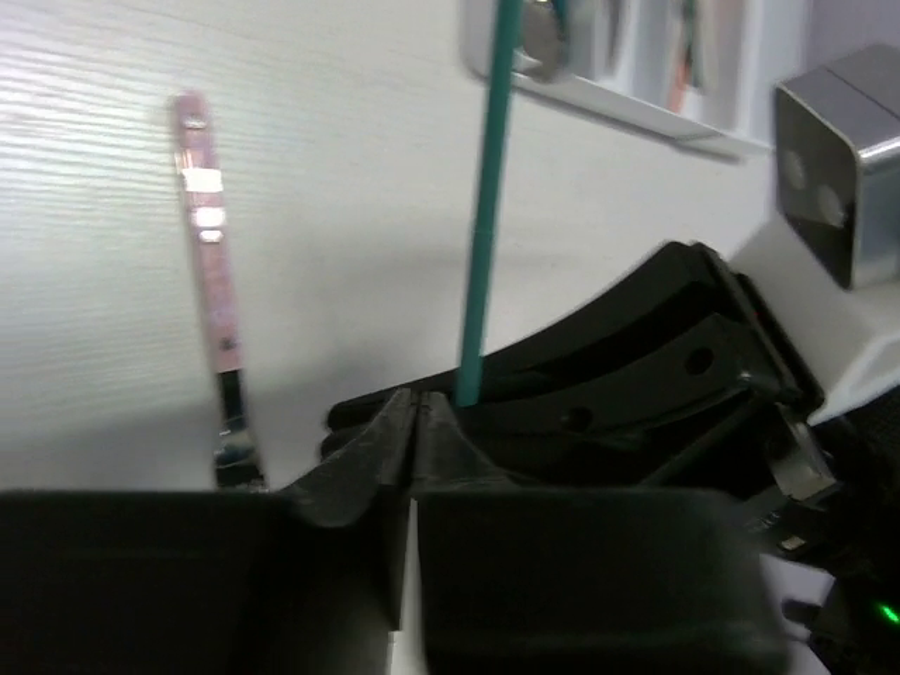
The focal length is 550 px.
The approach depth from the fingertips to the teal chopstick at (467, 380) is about 0.5 in.
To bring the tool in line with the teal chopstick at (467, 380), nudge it right.
